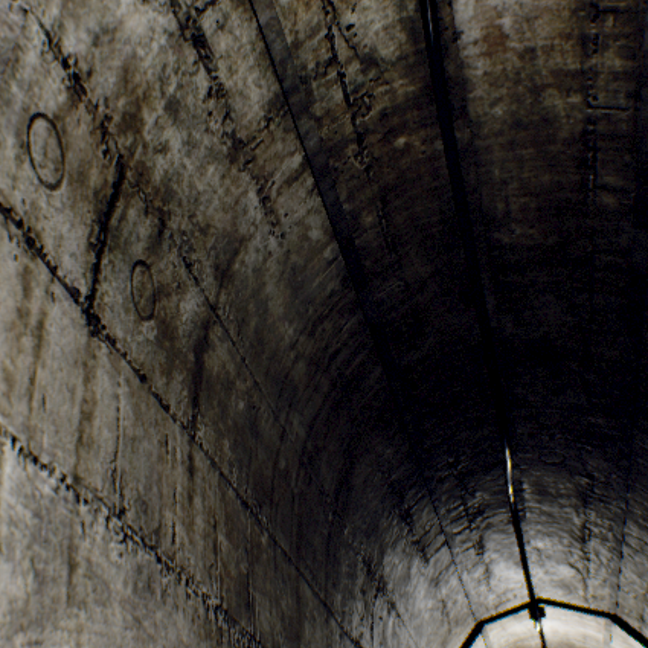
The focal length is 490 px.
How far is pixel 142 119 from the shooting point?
3.41 feet

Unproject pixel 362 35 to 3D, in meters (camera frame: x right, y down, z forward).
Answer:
(0.09, -0.71, 1.16)

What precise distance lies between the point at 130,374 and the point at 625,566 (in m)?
2.94

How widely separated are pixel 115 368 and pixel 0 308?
27 centimetres

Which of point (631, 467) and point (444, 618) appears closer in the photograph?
point (631, 467)

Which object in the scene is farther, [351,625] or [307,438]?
[351,625]

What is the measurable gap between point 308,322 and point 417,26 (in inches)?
34.5

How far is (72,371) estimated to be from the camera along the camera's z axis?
919 millimetres

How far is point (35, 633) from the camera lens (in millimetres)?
775

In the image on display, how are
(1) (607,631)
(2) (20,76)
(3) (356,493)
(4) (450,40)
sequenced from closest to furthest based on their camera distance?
(2) (20,76), (4) (450,40), (3) (356,493), (1) (607,631)

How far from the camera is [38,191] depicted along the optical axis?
2.88 ft

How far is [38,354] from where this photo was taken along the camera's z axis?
2.81 ft

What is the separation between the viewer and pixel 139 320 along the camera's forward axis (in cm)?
109

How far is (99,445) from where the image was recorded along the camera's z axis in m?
0.96

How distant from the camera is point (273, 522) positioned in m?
1.58

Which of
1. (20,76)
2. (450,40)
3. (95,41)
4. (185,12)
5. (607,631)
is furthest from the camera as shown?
(607,631)

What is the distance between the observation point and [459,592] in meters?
3.09

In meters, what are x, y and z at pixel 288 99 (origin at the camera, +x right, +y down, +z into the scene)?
(-0.09, -0.56, 1.19)

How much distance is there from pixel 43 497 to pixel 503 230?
54.1 inches

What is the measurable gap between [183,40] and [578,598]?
3.83m

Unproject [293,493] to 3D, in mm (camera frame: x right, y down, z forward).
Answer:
(-102, 571, 1701)

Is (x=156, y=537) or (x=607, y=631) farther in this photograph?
(x=607, y=631)

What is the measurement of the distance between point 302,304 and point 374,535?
50.8 inches
